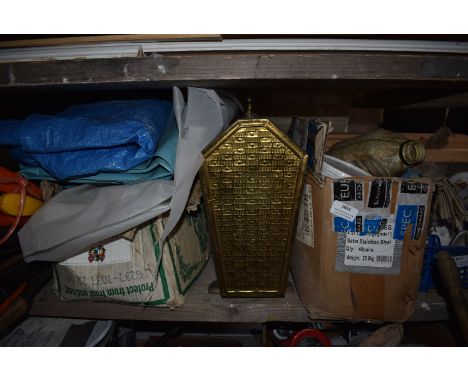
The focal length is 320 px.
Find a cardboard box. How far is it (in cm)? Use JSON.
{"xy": [138, 266], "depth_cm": 67.4}
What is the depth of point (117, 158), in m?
0.618
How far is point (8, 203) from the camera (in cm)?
65.4
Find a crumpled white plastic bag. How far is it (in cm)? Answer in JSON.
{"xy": [128, 200], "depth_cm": 63.0}
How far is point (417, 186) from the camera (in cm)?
61.5
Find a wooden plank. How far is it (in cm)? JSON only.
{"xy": [213, 306], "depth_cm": 72.7}
